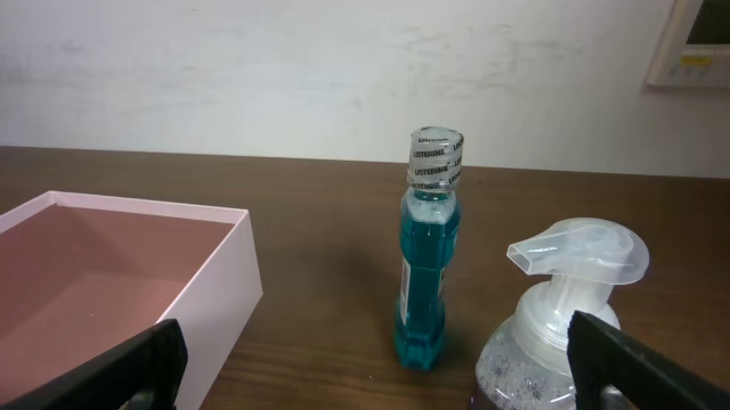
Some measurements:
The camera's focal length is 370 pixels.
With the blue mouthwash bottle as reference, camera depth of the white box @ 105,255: farther.
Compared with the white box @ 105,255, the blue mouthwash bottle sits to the right in the photo.
